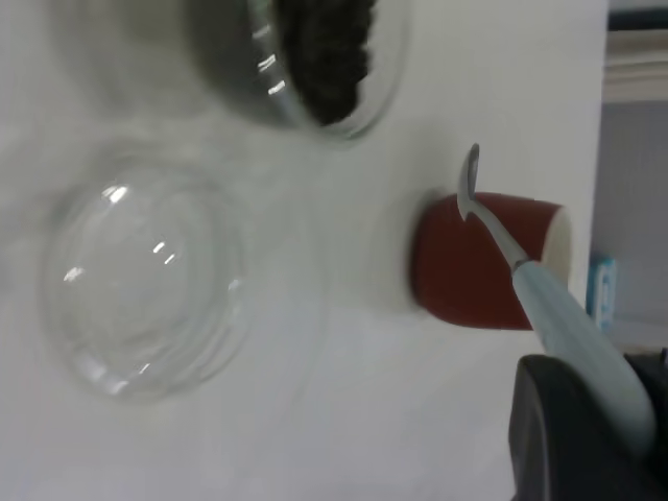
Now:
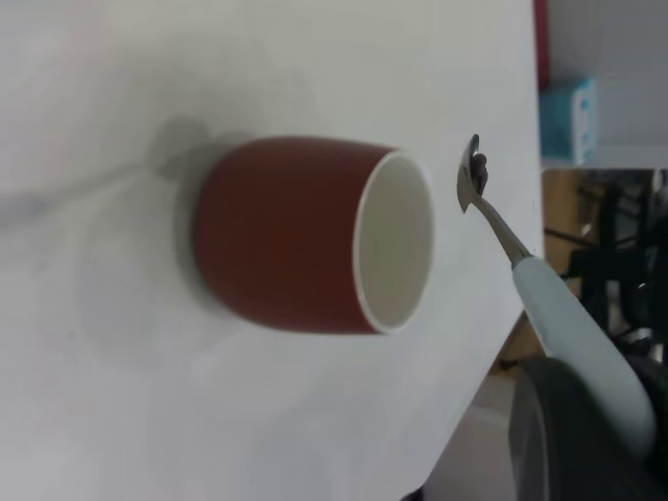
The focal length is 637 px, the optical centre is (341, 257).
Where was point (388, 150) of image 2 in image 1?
[560, 206]
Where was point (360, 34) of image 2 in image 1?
[503, 152]
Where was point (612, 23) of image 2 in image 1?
[636, 214]
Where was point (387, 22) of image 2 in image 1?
[517, 150]
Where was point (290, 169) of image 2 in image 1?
[496, 204]
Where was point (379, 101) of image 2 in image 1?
hidden
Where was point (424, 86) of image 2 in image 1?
hidden
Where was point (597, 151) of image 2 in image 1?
[614, 323]
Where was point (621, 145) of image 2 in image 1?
[637, 321]
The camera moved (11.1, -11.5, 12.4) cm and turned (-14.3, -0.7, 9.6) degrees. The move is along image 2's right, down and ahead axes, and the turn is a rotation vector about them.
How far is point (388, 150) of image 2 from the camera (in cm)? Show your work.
Same point in image 1: (560, 206)
Lens distortion: small
With the camera's turn undone = (560, 206) rotated by (14.3, 0.7, -9.6) degrees = (556, -1)
Shift in x = 556 − 388 = 168 px
Pixels from centre = 556 − 341 = 215 px
Depth = (focal length × move right − pixels from centre × move ahead) / shift = (637 × 11.1 − 215 × 12.4) / 168 = (7070.7 − 2666) / 168 = 4404.7 / 168 = 26.2 cm
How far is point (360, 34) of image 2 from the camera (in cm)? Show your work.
Same point in image 1: (503, 152)
Lens distortion: small
With the camera's turn undone = (503, 152) rotated by (14.3, 0.7, -9.6) degrees = (490, -52)
Shift in x = 490 − 360 = 130 px
Pixels from centre = 490 − 341 = 149 px
Depth = (focal length × move right − pixels from centre × move ahead) / shift = (637 × 11.1 − 149 × 12.4) / 130 = (7070.7 − 1847.6) / 130 = 5223.1 / 130 = 40.2 cm
